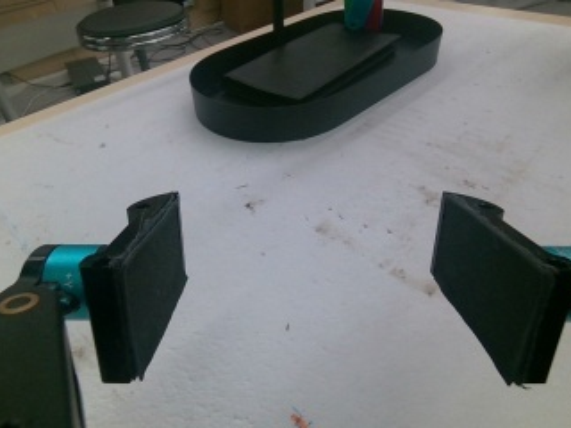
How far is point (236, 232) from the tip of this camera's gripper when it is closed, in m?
0.126

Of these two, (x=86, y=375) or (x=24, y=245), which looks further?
(x=24, y=245)

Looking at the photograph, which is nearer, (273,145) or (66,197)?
(66,197)

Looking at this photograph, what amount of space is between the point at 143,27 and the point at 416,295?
107.0cm

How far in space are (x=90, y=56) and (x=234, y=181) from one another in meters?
2.248

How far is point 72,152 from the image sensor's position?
0.314m

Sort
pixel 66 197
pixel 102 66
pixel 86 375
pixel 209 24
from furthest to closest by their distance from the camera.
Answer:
pixel 209 24 > pixel 102 66 > pixel 66 197 > pixel 86 375

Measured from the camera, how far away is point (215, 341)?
180 mm

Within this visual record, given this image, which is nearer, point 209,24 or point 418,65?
point 418,65

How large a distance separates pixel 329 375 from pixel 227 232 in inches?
4.11

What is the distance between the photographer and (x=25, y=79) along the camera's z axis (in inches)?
81.15

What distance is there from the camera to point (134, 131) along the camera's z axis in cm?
33.6

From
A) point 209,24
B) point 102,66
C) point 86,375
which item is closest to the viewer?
point 86,375

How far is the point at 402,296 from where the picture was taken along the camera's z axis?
0.638ft

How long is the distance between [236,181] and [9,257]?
147mm

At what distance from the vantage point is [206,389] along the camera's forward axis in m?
0.163

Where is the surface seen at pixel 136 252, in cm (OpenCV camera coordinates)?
(-3.0, 0.8, 7.7)

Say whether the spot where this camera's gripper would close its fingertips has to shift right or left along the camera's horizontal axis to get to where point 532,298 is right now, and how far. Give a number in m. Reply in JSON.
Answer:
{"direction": "right", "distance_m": 0.039}

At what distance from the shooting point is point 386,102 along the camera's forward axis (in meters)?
0.350

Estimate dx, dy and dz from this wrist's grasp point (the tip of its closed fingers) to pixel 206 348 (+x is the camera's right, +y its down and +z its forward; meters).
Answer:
(-0.043, 0.055, 0.064)

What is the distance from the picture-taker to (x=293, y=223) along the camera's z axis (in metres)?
0.237

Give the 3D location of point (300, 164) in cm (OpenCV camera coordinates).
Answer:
(1.1, -3.6, 28.4)

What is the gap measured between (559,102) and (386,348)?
295 millimetres

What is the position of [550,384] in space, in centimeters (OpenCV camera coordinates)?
(10.8, 7.0, 16.0)

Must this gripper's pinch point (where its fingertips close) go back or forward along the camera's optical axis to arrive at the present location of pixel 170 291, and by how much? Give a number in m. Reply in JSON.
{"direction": "back", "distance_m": 0.019}

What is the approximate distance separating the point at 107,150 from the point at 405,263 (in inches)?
9.70

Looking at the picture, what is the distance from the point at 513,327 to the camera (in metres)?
0.078
